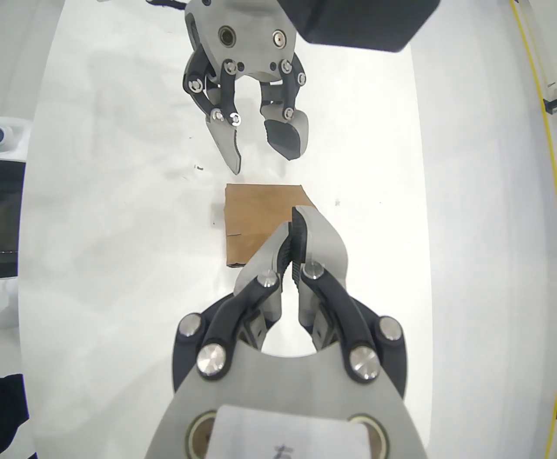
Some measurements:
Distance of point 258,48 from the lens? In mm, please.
About 141 mm from the camera.
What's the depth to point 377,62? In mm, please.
About 382 mm from the camera.
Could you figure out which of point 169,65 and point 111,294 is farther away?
Point 169,65, by depth.
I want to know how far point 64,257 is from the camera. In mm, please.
About 226 mm.
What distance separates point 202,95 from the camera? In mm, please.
It's 145 mm away.
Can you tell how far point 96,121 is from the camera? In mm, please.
Around 247 mm.
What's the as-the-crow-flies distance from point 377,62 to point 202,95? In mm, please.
Best guess: 386 mm.
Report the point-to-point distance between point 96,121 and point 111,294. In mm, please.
Around 218 mm.
